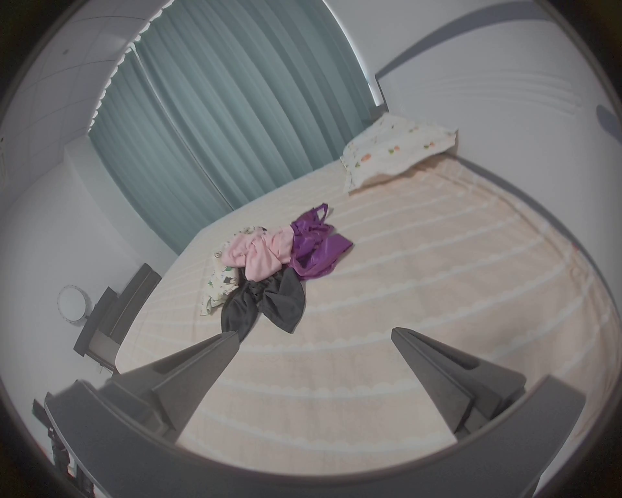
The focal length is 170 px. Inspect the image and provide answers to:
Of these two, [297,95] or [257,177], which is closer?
[297,95]

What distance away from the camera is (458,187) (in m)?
0.366

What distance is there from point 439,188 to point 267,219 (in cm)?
72.8

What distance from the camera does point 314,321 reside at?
11.94 inches

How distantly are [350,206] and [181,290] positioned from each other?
2.895ft

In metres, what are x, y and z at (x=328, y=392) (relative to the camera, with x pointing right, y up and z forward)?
(0.027, -0.208, 0.199)

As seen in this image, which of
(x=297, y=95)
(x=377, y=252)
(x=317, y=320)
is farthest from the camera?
(x=297, y=95)

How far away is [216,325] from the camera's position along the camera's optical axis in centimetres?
41.6

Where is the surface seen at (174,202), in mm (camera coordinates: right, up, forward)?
(-1776, 613, 1774)

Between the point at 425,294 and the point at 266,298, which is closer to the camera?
the point at 425,294

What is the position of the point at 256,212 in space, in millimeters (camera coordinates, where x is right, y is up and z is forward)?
(-343, 233, 1021)

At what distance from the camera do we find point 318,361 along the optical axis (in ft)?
0.797

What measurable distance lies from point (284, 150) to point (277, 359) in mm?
1557

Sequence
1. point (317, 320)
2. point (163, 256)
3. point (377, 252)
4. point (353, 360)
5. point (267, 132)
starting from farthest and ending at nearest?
point (163, 256) > point (267, 132) > point (377, 252) > point (317, 320) > point (353, 360)

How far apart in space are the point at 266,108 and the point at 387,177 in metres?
1.269

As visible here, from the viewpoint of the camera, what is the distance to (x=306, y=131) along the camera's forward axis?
1.263m

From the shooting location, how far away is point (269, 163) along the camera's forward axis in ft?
4.789

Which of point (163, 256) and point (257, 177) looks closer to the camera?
point (257, 177)

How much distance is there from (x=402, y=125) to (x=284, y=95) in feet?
3.435

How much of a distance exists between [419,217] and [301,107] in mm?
1368

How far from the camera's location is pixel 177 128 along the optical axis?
3.843 ft

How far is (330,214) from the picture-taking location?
0.564 meters

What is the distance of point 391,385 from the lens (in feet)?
0.562
